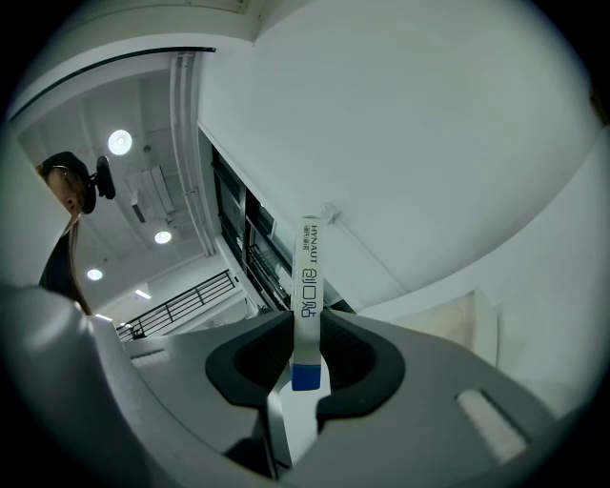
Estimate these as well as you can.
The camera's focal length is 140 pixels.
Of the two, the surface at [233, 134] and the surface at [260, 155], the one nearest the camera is the surface at [260, 155].
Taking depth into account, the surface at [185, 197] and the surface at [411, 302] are 469.7 cm apart.
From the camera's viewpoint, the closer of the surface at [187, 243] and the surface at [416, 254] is the surface at [416, 254].
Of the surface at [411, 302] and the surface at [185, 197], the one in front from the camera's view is the surface at [411, 302].
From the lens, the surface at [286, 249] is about 191.3 cm away.
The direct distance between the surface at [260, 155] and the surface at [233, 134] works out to 57.5 cm.
